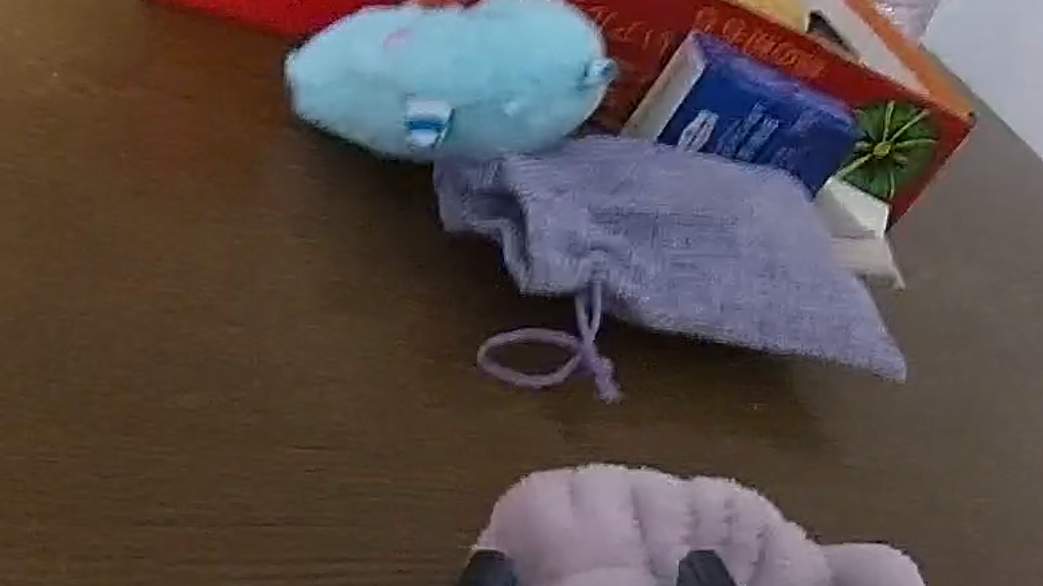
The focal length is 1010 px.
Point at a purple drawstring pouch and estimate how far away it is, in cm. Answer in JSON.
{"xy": [675, 253], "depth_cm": 27.1}
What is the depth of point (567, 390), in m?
0.248
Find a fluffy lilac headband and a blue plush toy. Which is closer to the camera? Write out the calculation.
Fluffy lilac headband: at (648, 549), depth ≈ 14.4 cm
Blue plush toy: at (446, 78), depth ≈ 24.8 cm
Comparison: 14.4 < 24.8
Closer: fluffy lilac headband
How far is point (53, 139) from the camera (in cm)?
21.9
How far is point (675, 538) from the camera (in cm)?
14.7
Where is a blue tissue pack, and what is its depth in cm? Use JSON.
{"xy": [749, 112], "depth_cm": 33.8}
